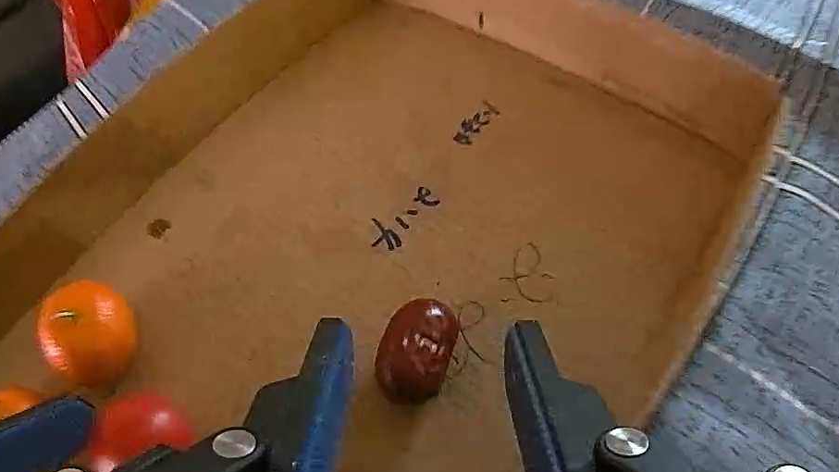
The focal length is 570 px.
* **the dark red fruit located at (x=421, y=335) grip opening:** 2.0 centimeters
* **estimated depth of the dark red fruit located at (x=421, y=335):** 15.1 centimeters
